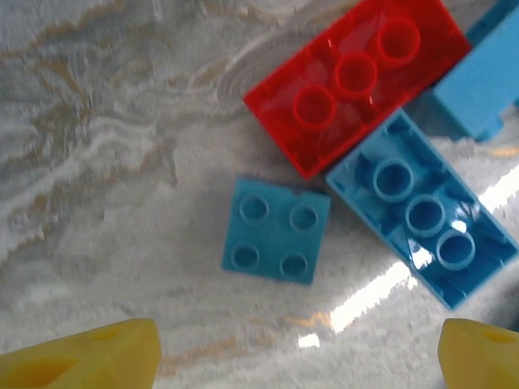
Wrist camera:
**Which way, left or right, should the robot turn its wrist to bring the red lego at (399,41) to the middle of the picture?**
right

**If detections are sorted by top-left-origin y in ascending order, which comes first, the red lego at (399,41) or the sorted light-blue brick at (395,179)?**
the red lego

